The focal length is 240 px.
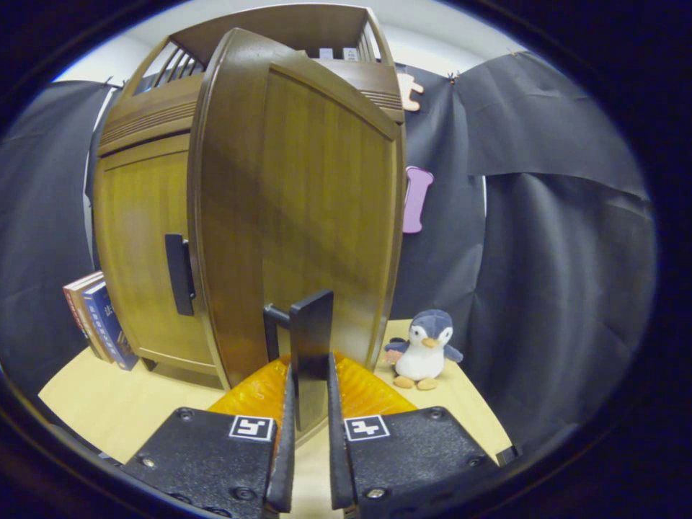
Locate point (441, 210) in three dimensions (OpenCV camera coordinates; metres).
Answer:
(0.420, -0.241, 0.920)

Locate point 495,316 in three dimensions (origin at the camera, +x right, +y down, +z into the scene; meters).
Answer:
(0.626, 0.254, 0.773)

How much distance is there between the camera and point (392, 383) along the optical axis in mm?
498

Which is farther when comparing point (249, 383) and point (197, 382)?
point (197, 382)

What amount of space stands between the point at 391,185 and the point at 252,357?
0.283 meters

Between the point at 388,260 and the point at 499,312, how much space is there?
0.741 metres

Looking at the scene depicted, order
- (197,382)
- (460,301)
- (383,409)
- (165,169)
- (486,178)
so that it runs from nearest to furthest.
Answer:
1. (383,409)
2. (165,169)
3. (197,382)
4. (486,178)
5. (460,301)

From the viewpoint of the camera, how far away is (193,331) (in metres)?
0.336

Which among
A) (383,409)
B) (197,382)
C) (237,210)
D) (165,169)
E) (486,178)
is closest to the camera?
(383,409)

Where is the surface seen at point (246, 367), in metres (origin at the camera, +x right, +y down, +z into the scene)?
(-0.068, 0.088, 0.136)

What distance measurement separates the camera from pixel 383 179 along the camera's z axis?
10.94 inches

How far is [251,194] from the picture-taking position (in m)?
0.118

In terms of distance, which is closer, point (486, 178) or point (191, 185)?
point (191, 185)

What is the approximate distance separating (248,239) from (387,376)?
55.9 centimetres

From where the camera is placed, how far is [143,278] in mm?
291

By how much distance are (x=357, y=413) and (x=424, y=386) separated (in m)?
0.525

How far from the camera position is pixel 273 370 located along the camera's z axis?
107 millimetres

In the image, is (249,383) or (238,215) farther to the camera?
(238,215)

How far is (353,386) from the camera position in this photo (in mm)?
97

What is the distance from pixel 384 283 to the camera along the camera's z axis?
0.341 metres

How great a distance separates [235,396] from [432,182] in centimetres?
101.0

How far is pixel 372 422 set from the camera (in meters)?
0.061

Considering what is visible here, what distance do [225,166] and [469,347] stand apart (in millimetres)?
1157
